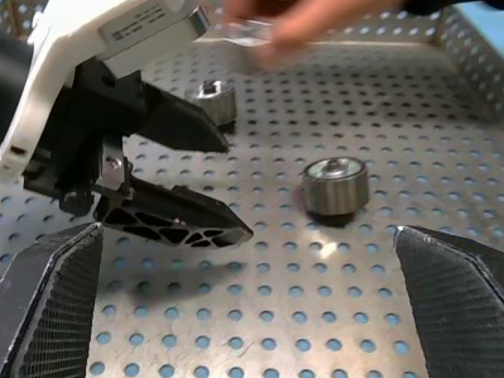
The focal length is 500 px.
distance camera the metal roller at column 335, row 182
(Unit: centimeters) 26
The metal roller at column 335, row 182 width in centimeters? 3
